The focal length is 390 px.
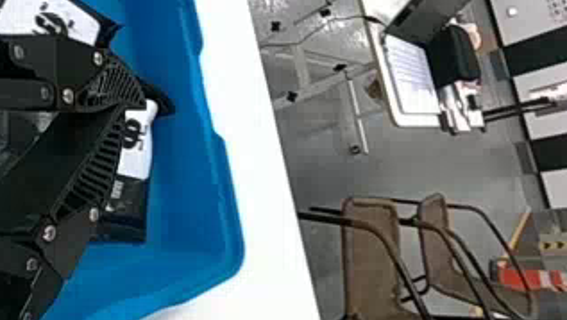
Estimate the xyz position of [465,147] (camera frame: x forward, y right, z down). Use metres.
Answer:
(4.751, 2.185, -0.156)

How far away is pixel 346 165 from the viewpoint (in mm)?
2271

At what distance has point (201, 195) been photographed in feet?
1.124

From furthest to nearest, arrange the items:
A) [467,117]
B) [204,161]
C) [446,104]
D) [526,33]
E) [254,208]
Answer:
[526,33], [467,117], [446,104], [254,208], [204,161]

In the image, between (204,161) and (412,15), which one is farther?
(412,15)

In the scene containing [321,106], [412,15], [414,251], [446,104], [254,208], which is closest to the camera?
[254,208]

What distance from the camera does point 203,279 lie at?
12.08 inches

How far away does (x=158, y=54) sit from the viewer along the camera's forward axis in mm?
356

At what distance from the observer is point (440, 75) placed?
1361mm

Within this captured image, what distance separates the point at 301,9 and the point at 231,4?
1863 mm

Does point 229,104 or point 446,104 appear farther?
point 446,104

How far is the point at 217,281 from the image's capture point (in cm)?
31.5

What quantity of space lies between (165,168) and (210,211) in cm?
6.4

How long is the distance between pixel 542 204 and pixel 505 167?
1892 millimetres

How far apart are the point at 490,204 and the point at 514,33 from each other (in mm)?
4278

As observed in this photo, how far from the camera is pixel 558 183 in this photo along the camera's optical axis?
24.817ft

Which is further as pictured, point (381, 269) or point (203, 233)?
point (381, 269)

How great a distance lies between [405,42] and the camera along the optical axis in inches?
48.84

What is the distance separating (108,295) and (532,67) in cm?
897.0

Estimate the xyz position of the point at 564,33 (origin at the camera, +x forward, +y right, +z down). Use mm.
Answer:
(7137, 5110, -2324)

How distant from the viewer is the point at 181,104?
0.346 m

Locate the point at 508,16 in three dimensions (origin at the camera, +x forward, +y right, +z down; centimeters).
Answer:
(752.9, 435.7, -278.1)

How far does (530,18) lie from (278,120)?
763.6 centimetres
